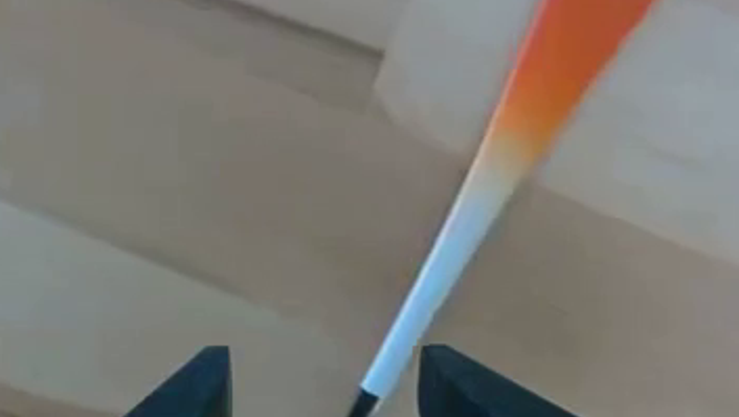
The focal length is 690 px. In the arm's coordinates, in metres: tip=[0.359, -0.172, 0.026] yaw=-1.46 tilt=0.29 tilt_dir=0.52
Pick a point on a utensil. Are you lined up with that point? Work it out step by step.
Utensil: pixel (432, 288)
Going straight down, the gripper lands at: (342, 341)
Error right in the picture ≈ 0.017 m
Error up in the picture ≈ 0.011 m
Picture right, in the arm's axes = (cos(yaw), sin(yaw)) = (cos(-1.46), sin(-1.46)) = (0.111, -0.994)
Picture up, in the arm's axes = (-sin(yaw), cos(yaw)) = (0.994, 0.111)
Move = error right × picture right + error up × picture up = 0.017 × (0.111, -0.994) + 0.011 × (0.994, 0.111) = (0.013, -0.016) m
Target = tip + move = (0.359, -0.172) + (0.013, -0.016) = (0.372, -0.188) m
Distance to move = √(0.013² + (-0.016)²) = 0.021 m
Lined up (within 0.02 m)? 0.021 ≥ 0.02, so no
